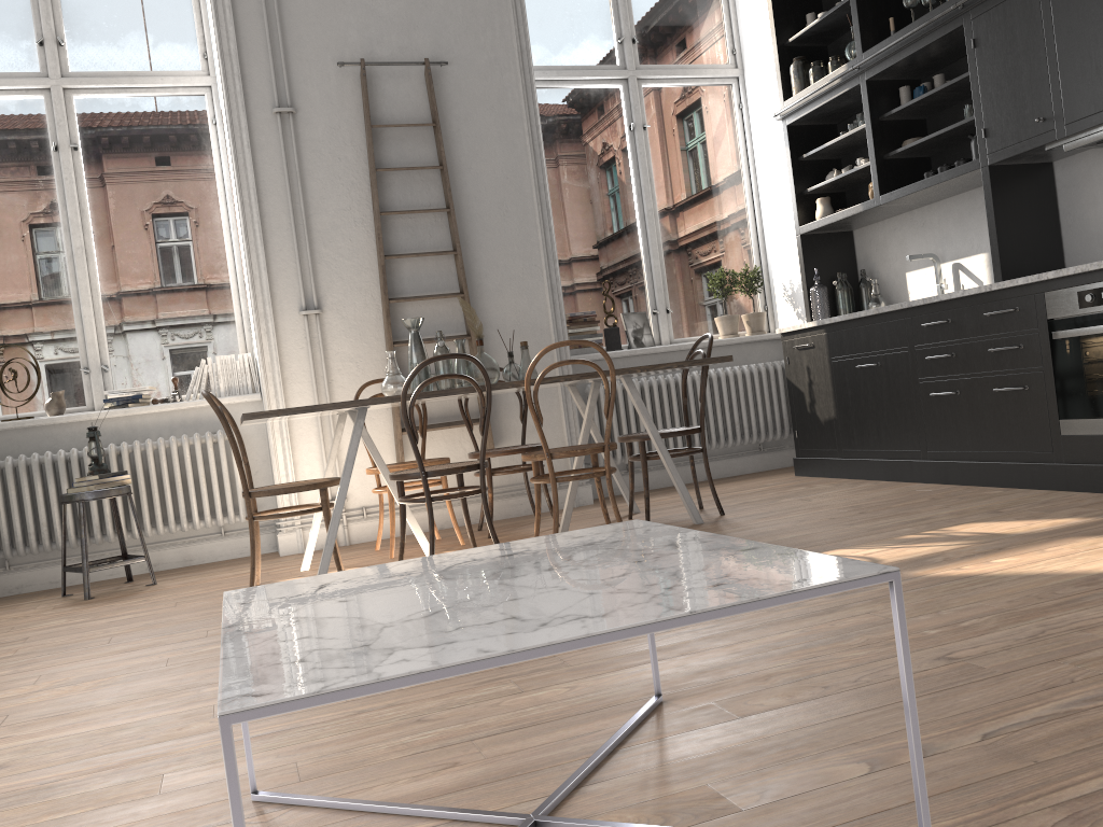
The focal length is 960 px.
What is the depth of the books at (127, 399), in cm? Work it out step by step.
Endpoints: (104, 401), (149, 397)
Physical size ≈ 25.7 cm
Size in the image = √((149 − 104)² + (401 − 397)²) = 45 px
Depth = focal length × physical size / size in the image = 960 × 25.7 / 45 = 548.3 cm
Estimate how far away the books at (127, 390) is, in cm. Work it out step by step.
Endpoints: (104, 392), (157, 389)
Physical size ≈ 30.6 cm
Size in the image = √((157 − 104)² + (392 − 389)²) = 53 px
Depth = focal length × physical size / size in the image = 960 × 30.6 / 53 = 554.3 cm
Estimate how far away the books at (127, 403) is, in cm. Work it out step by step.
Endpoints: (103, 404), (150, 399)
Physical size ≈ 26.9 cm
Size in the image = √((150 − 103)² + (404 − 399)²) = 47 px
Depth = focal length × physical size / size in the image = 960 × 26.9 / 47 = 549.4 cm
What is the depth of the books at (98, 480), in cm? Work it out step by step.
Endpoints: (74, 483), (131, 479)
Physical size ≈ 29.8 cm
Size in the image = √((131 − 74)² + (483 − 479)²) = 57 px
Depth = focal length × physical size / size in the image = 960 × 29.8 / 57 = 501.9 cm
